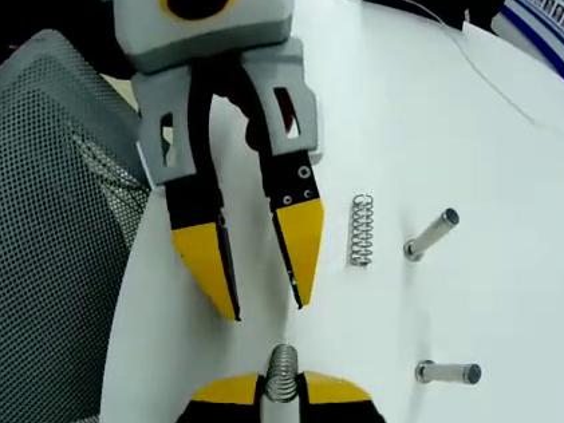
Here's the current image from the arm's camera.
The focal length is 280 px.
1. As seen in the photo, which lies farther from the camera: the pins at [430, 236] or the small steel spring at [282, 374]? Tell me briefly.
The pins is more distant.
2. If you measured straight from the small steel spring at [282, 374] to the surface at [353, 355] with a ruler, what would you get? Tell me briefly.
Roughly 3 inches in a straight line.
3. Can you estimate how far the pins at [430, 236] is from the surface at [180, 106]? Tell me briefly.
Straight line: 6 inches.
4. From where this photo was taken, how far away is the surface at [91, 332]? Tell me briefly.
Its depth is about 7 inches.
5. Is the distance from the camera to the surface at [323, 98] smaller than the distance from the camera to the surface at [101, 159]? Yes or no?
no
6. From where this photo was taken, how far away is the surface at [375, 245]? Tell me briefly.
About 8 inches from the camera.
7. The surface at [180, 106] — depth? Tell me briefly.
5 inches.
